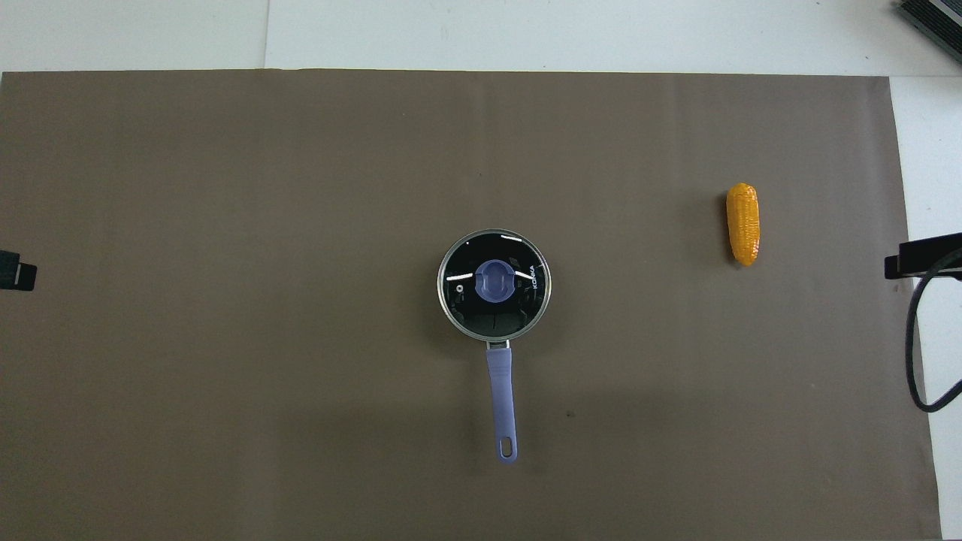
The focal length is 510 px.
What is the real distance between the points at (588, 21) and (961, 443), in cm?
96.0
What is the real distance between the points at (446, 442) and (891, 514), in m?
0.730
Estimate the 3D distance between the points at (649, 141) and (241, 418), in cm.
83.8
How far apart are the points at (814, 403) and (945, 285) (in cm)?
31.4
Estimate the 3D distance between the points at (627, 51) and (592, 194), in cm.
28.3
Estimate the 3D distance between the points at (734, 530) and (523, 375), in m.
0.416
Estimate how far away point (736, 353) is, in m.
0.863
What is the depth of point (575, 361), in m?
0.861
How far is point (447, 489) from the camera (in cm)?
83.0
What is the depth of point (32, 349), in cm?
85.3
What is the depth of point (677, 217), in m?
0.895
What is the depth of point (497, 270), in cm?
75.4
